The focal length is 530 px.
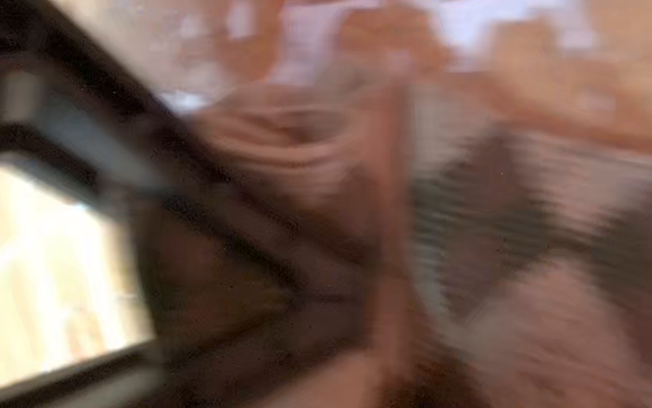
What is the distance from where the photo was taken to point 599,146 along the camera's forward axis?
102 mm

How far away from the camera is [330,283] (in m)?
0.094

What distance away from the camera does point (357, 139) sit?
113 mm

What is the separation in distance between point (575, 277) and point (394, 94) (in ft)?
0.163

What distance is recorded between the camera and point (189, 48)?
0.132 m

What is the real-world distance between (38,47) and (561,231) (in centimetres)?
9.2

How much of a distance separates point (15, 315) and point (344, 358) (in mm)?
110

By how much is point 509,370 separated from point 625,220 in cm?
3.5

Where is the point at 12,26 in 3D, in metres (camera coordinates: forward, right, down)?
(0.058, -0.035, -0.018)

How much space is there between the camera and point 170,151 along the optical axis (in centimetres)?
7.6

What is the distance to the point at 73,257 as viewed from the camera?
5.75 inches

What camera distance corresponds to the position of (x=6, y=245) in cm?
15.4

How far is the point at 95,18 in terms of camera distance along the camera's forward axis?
141 millimetres

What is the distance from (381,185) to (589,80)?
0.145 ft

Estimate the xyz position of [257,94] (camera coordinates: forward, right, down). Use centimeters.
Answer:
(12.6, -1.7, -2.5)

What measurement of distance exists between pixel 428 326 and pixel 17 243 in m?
0.119

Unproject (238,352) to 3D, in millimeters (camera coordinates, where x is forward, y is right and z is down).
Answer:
(79, -13, 20)

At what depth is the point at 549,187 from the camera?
104mm
